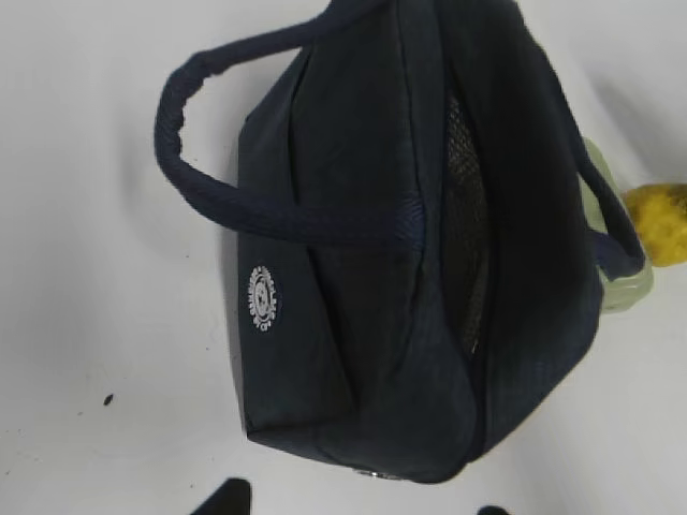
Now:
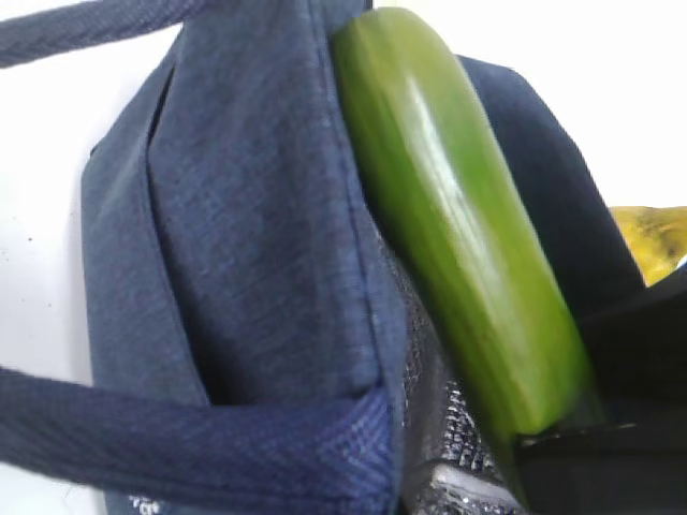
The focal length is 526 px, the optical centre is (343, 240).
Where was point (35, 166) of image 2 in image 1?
[168, 69]
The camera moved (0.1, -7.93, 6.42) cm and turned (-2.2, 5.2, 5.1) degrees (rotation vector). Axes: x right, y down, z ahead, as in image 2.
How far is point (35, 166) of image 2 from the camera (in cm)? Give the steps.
Same point in image 1: (168, 69)
Lens distortion: small
Corrected for the turn = (168, 69) rotated by (2.2, -5.2, -5.1) degrees = (94, 59)
Disparity in y = 59 - 166 = -107 px
Pixels from centre = 59 - 240 = -181 px
Depth = (focal length * move down - pixels from centre * move ahead) / disparity = (526 * (-7.93) - (-181) * 6.42) / (-107) = (-4171.18 - (-1162.02)) / (-107) = -3009.16 / (-107) = 28.1 cm
